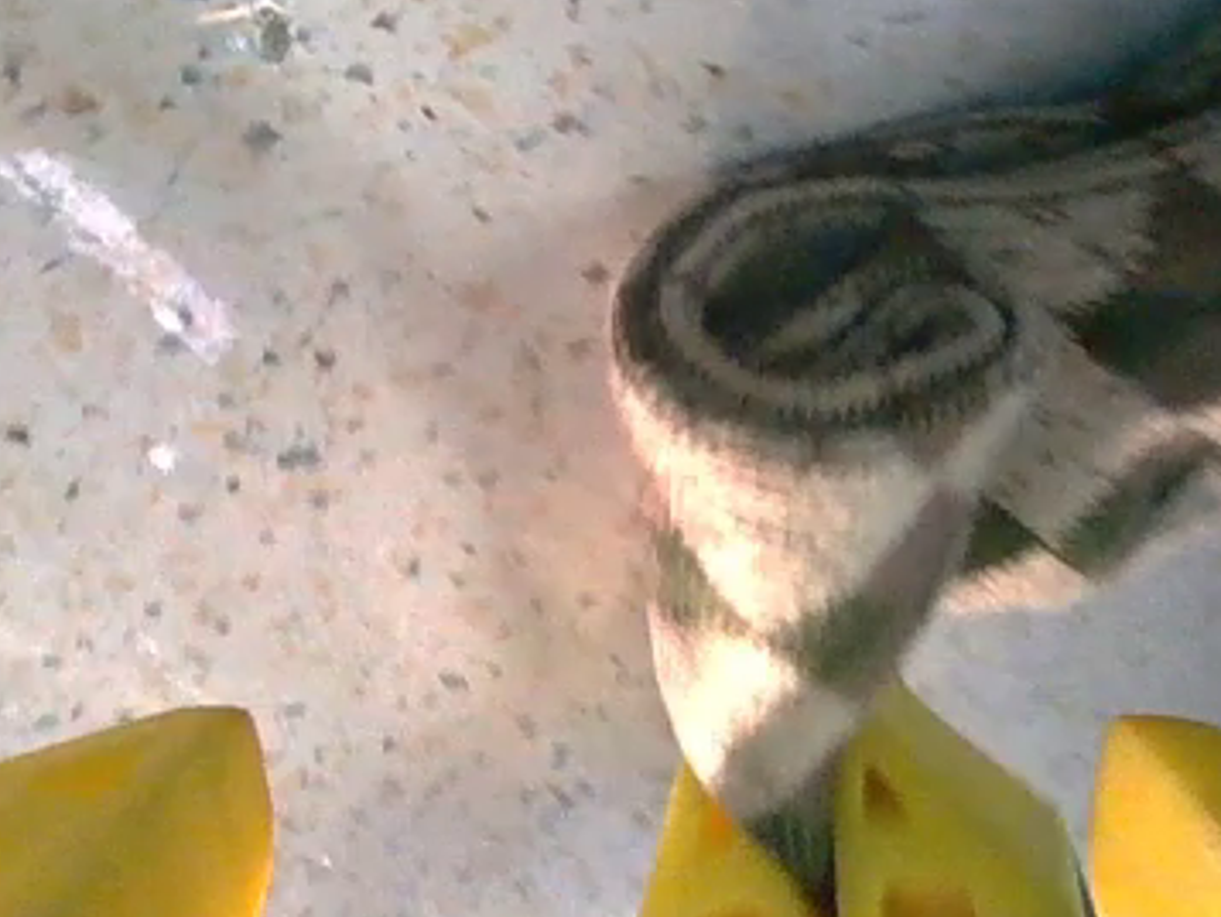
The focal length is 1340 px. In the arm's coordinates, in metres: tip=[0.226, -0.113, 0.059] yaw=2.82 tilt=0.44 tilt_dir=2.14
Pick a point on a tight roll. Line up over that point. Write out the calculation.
Tight roll: pixel (808, 316)
Spot straight below the gripper: (496, 315)
Gap right in the image ≈ 0.025 m
Gap up in the image ≈ 0.007 m
Image right, in the arm's axes = (cos(yaw), sin(yaw)) = (cos(2.82), sin(2.82)) = (-0.949, 0.316)
Image up, in the arm's axes = (-sin(yaw), cos(yaw)) = (-0.316, -0.949)
Move = gap right × image right + gap up × image up = 0.025 × (-0.949, 0.316) + 0.007 × (-0.316, -0.949) = (-0.026, 0.001) m
New position = tip + move = (0.226, -0.113) + (-0.026, 0.001) = (0.200, -0.112) m
Distance to move = √((-0.026)² + 0.001²) = 0.026 m
Already lined up (within 0.02 m)? 0.026 ≥ 0.02, so no
